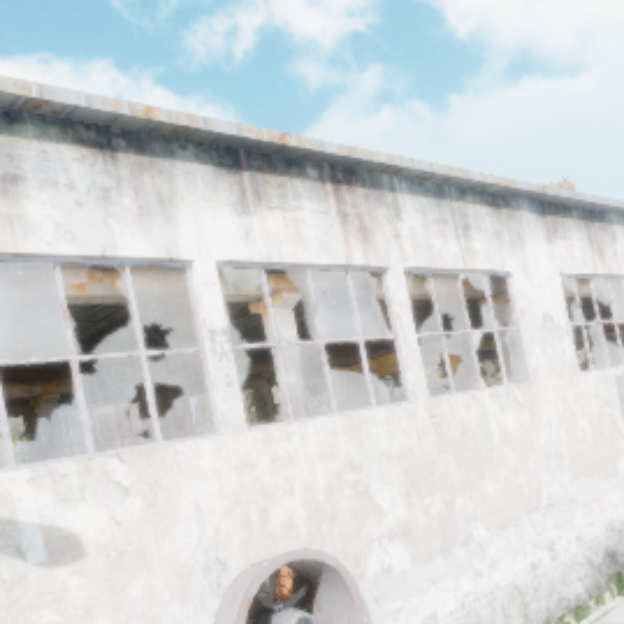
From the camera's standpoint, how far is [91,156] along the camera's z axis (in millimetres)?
11236

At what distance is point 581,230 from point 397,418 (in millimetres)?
9199

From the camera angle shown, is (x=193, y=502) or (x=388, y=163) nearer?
(x=193, y=502)

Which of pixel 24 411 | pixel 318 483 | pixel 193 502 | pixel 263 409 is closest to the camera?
pixel 193 502

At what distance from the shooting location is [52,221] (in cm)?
1065

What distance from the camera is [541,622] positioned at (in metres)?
14.5

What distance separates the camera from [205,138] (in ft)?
40.3

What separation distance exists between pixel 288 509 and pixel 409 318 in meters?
4.58

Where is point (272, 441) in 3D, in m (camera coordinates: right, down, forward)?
(-0.54, 2.04, 11.73)

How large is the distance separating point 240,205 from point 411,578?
6.95 meters

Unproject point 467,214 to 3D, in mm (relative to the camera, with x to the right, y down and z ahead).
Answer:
(3476, -2118, 16285)

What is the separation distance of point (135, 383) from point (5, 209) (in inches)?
699

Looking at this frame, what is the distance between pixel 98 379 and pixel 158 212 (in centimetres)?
1636

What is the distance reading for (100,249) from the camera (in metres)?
10.9

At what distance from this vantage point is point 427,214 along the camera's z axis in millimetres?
15430

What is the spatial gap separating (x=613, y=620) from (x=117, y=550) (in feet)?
34.1

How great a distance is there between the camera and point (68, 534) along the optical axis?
965 cm

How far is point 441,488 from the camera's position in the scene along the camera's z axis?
13698 mm

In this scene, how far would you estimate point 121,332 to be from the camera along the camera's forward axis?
27.2m

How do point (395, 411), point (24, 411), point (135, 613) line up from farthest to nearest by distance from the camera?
point (24, 411), point (395, 411), point (135, 613)

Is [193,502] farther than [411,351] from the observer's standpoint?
No

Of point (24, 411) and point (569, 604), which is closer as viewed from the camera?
point (569, 604)

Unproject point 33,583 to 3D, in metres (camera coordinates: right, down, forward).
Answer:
(-3.13, 3.21, 9.28)
